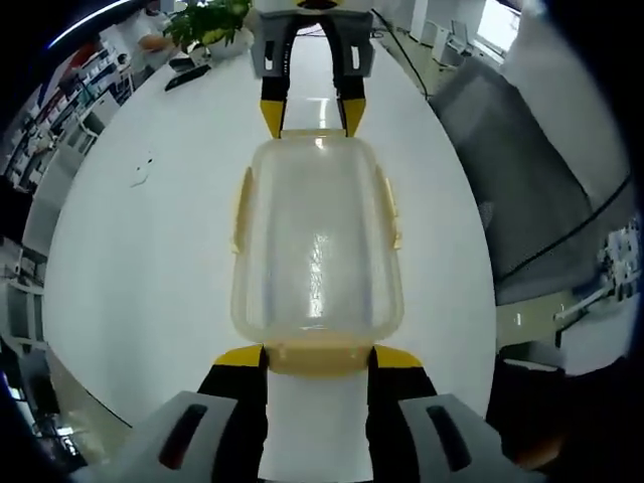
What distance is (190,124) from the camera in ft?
1.093

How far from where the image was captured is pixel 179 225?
254 mm

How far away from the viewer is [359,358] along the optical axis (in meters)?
0.110

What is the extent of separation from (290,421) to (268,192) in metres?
0.243

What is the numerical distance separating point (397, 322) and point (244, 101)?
47.6 centimetres

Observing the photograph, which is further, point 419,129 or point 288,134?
point 419,129

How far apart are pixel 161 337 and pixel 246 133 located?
0.339 meters

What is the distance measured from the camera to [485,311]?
20.8 cm

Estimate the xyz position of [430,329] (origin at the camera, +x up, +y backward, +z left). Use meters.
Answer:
(-0.092, -0.207, -0.127)

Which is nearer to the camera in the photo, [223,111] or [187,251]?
[187,251]

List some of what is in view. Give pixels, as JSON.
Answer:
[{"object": "white table", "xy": [131, 252]}, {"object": "potted plant", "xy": [206, 22]}, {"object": "yellow side latches", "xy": [242, 206]}, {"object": "clear plastic food container", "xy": [317, 252]}]

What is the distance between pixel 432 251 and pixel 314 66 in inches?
20.35

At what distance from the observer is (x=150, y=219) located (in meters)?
0.261

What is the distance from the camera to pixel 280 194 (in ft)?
0.611

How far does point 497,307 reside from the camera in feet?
0.694

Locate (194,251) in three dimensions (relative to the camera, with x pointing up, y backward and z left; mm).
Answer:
(-2, -242, 161)

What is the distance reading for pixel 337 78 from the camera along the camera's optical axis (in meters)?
0.133

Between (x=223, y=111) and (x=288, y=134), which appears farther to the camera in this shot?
(x=223, y=111)
